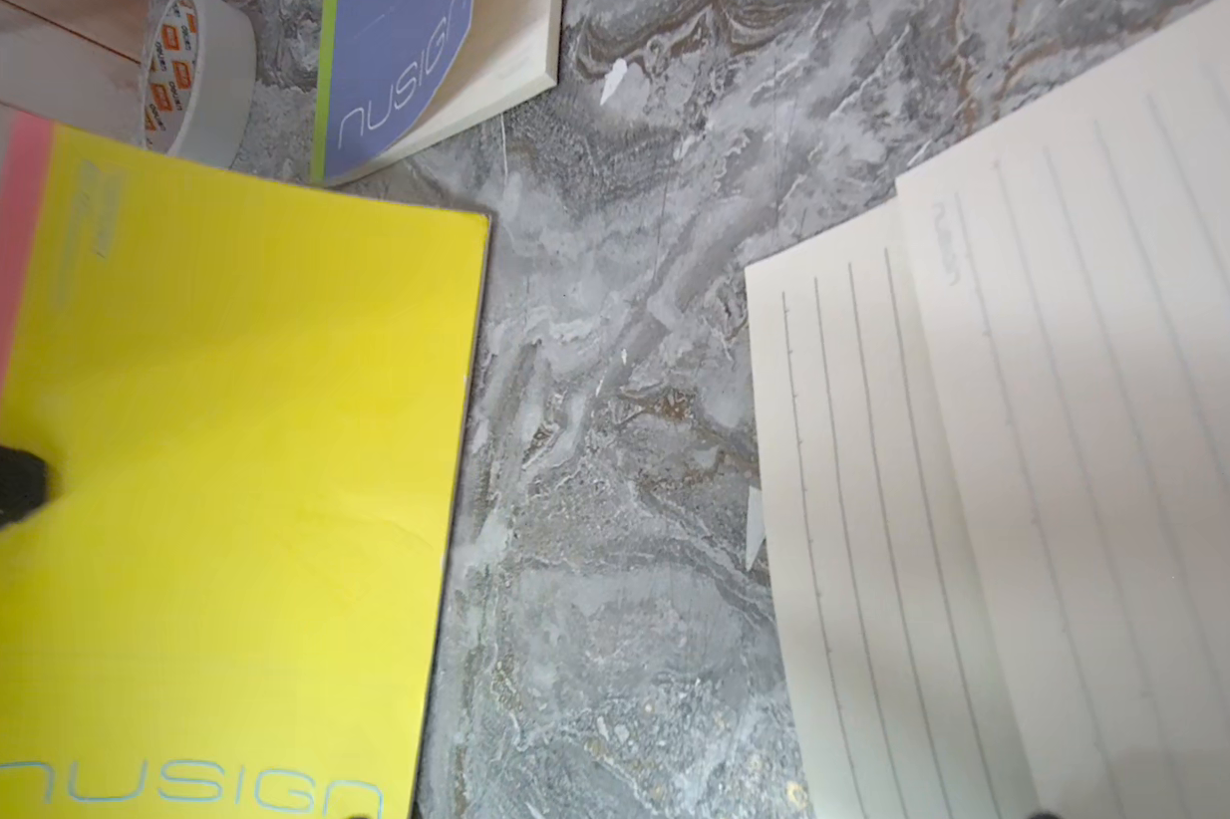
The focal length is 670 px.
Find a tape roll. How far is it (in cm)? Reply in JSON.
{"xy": [200, 51], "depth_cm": 34.5}
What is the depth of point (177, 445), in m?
0.212
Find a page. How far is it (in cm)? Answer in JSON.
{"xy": [898, 698], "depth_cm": 14.2}
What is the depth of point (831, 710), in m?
0.150
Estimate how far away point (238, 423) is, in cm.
21.7
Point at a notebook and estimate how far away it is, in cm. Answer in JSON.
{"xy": [167, 653], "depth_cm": 21.2}
